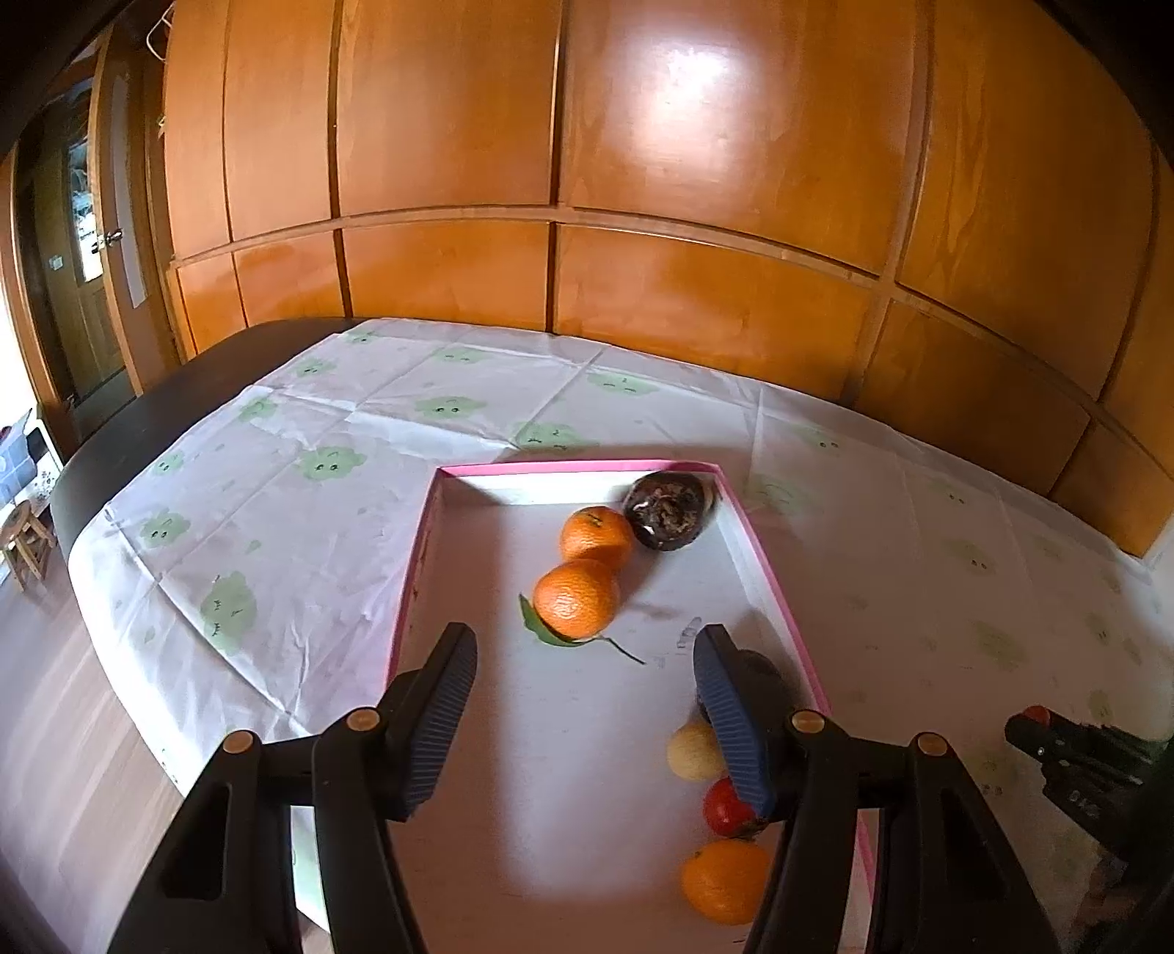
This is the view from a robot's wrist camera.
Operator: What distance separates the small yellow fruit at <695, 753> from the camera in centimeters? Roughly is fine.
Robot: 16 centimeters
Operator: Tell me the width of the dark wrinkled fruit at <666, 505> in the real world. Report lengths in centimeters. Roughly is fine.
Robot: 5 centimeters
Operator: How far into the scene is the dark wrinkled fruit at <666, 505>, counting from the camera in centimeters? Roughly is fine.
Robot: 25 centimeters
